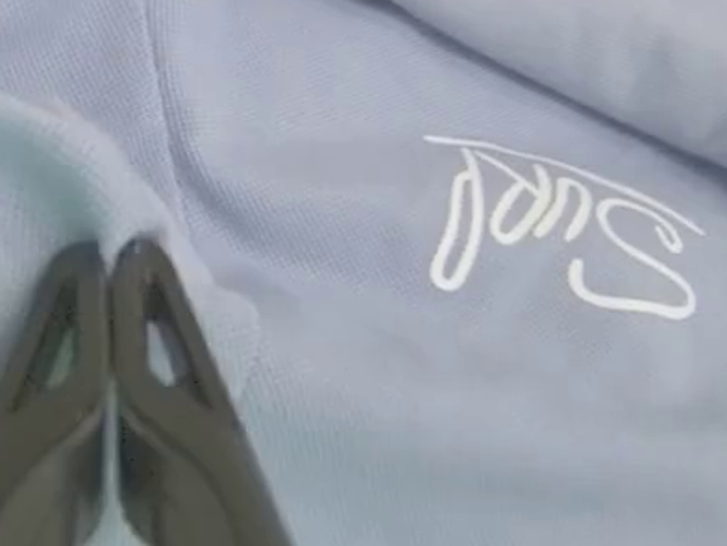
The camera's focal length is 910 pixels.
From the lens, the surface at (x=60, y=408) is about 8cm away.
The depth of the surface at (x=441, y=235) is 17cm.
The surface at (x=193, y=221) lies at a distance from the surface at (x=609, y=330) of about 8cm.
